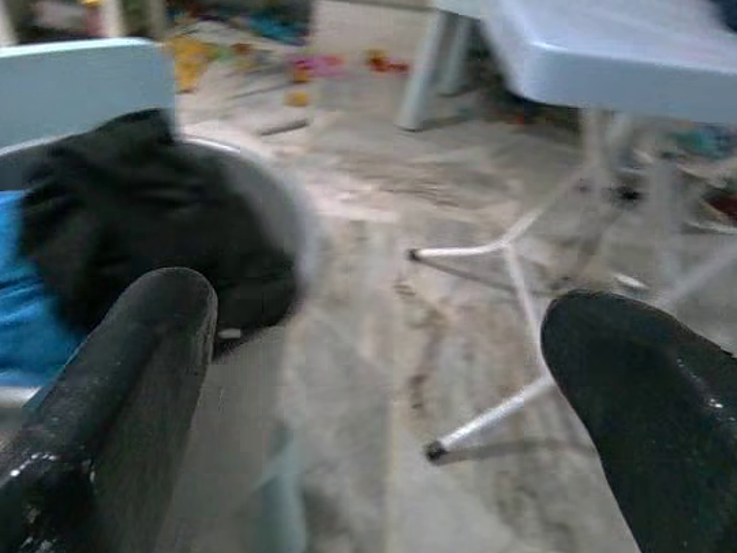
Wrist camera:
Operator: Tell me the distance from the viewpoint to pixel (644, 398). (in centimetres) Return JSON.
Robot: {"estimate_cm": 7.7}
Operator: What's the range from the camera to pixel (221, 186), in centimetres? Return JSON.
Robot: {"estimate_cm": 44.1}
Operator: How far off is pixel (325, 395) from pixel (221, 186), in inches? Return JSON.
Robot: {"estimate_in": 25.8}
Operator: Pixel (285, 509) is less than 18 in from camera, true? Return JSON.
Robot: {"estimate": false}
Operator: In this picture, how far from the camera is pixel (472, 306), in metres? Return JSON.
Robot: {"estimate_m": 1.274}
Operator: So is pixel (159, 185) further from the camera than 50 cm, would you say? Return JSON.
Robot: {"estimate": false}
